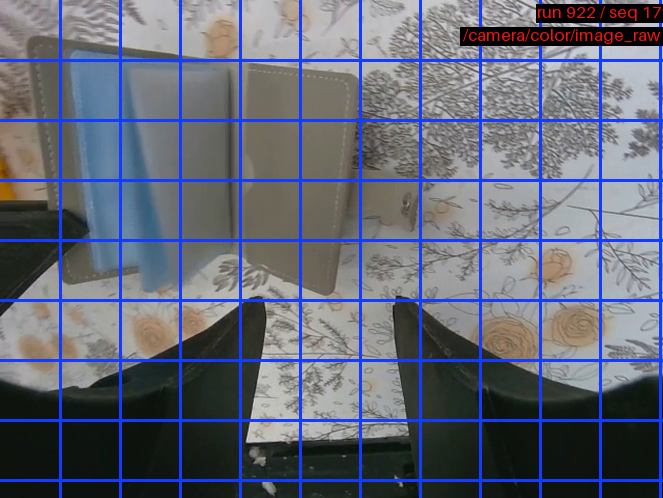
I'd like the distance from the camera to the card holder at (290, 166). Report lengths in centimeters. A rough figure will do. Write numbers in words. nineteen centimetres
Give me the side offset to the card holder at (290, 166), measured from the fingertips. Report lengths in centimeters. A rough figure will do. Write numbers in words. two centimetres left
